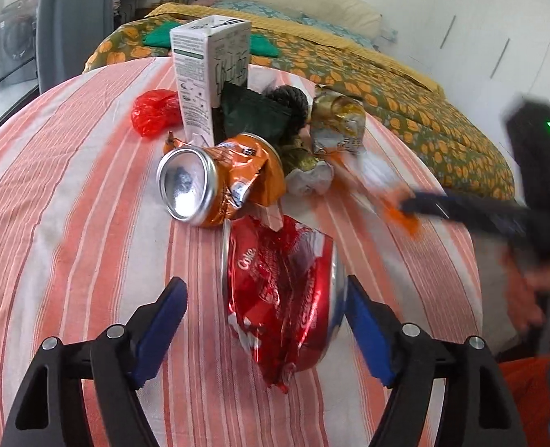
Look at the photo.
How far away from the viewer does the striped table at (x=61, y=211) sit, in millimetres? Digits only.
138
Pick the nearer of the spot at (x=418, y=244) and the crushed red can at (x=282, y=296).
crushed red can at (x=282, y=296)
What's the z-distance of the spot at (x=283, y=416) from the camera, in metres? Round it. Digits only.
0.11
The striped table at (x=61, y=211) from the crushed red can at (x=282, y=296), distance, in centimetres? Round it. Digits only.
17
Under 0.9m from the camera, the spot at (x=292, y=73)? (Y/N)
Y.
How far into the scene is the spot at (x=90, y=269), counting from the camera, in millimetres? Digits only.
123
